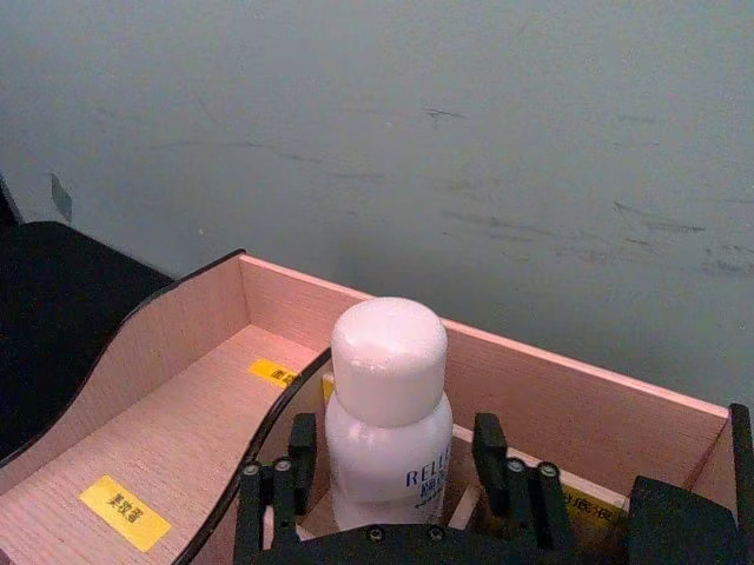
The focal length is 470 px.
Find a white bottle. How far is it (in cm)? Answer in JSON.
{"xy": [389, 423], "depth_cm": 13.9}
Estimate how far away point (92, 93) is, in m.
0.49
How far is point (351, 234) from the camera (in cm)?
35.4
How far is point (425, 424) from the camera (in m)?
0.14
